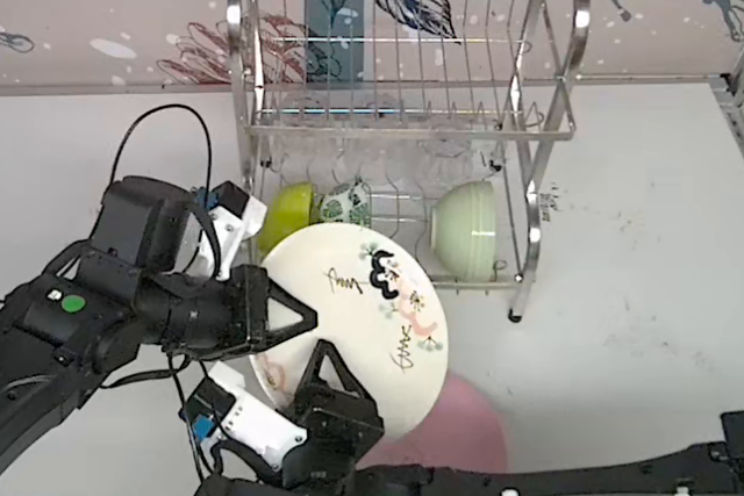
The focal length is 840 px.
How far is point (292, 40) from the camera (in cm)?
123.0
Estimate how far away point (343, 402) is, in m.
0.660
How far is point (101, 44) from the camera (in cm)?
123.0
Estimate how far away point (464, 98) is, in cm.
105.2
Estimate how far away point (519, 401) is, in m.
0.930
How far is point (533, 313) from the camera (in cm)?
99.6
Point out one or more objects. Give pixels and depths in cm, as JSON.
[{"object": "pale green bowl", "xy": [465, 225], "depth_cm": 90.5}, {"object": "steel two-tier dish rack", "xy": [424, 96], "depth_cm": 105.5}]
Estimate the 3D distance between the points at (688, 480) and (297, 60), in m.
0.888
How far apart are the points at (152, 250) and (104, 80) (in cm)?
68.8
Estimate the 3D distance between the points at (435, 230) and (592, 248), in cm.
26.0
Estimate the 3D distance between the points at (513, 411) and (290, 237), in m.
0.364
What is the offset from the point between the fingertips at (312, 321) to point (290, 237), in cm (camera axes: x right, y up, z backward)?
-2.0, 7.5, 0.1
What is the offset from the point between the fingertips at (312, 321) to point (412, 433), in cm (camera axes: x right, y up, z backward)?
8.6, -9.3, 2.4
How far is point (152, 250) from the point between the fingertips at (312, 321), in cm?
19.3
